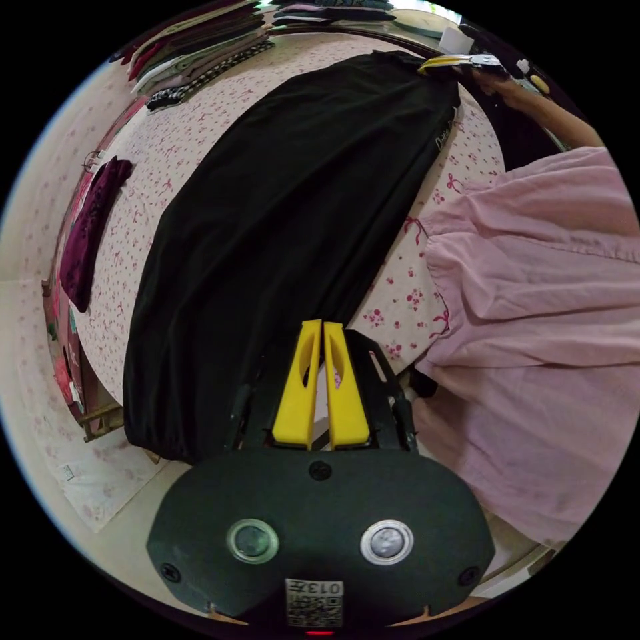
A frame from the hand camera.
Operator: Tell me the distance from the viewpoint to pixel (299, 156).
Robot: Around 204 mm.
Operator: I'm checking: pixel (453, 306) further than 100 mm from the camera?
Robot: Yep.
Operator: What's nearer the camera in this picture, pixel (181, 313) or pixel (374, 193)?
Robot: Pixel (374, 193).
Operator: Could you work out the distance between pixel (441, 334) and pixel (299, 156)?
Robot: Around 324 mm.
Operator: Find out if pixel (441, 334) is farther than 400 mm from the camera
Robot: Nope.
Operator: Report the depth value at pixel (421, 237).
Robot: Around 215 mm.
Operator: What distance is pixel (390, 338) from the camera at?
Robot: Around 234 mm.
